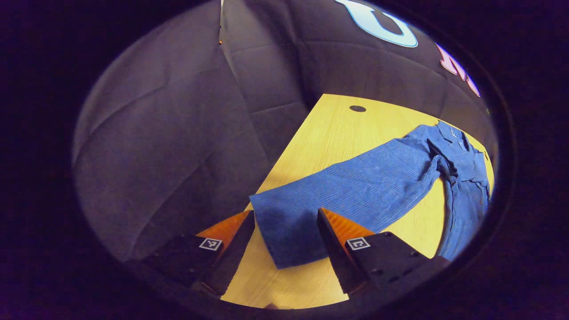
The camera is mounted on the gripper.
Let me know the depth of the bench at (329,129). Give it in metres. 0.295 m from the camera.
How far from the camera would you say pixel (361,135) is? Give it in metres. Somewhere near 0.264 m.
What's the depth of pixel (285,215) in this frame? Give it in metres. The depth is 0.163 m.
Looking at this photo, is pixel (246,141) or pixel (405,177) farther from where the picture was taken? pixel (246,141)
